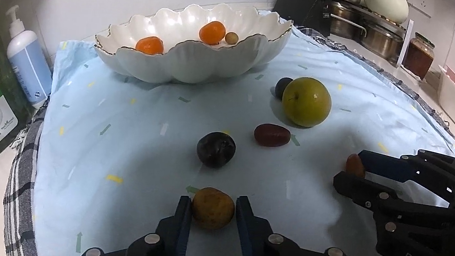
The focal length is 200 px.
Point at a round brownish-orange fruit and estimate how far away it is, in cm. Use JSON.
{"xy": [213, 212], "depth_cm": 10.9}
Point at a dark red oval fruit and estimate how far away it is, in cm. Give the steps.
Pixel: (272, 135)
Edge pixels: (272, 123), (272, 147)
Span in the image = 147 - 123 = 24 px
True span ≈ 2.0 cm
Distance = focal length * true span / span in the image = 200 * 2.0 / 24 = 16.7 cm
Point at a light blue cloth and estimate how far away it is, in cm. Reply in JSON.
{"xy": [138, 138], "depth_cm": 17.0}
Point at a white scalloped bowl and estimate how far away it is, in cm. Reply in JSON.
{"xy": [196, 67], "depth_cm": 17.6}
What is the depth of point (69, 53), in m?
0.24
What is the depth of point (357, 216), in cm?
11.6
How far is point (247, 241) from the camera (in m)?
0.08
